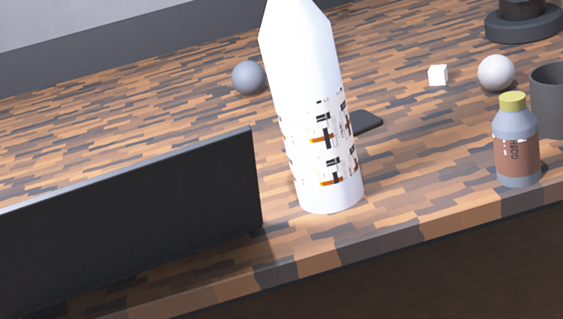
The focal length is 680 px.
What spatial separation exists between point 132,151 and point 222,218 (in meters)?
0.44

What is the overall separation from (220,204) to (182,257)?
0.11m

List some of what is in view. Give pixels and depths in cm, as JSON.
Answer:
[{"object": "laptop", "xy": [127, 222], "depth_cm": 75.3}, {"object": "block", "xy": [438, 75], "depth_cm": 115.3}, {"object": "bottle", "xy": [516, 142], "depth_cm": 80.5}, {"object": "ball", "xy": [248, 78], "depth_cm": 128.2}]

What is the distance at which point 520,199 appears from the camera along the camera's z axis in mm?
828

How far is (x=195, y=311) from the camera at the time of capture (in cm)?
206.0

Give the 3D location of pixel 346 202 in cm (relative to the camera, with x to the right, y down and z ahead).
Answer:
(8.4, 5.5, 87.8)

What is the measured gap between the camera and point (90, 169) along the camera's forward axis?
3.880 ft

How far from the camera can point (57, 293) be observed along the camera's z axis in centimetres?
82.2

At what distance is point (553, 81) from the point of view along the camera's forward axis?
3.132 feet

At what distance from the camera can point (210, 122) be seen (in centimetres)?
124.8

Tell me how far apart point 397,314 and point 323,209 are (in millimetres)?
1080

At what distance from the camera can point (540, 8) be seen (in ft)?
4.07

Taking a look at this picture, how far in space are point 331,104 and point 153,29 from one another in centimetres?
98.6

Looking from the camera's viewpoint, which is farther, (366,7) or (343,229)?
(366,7)

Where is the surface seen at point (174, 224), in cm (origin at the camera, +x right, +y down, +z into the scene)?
(-12.4, 7.5, 79.5)

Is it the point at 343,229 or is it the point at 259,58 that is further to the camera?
the point at 259,58

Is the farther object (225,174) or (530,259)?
(530,259)

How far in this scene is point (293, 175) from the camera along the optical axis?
2.912ft
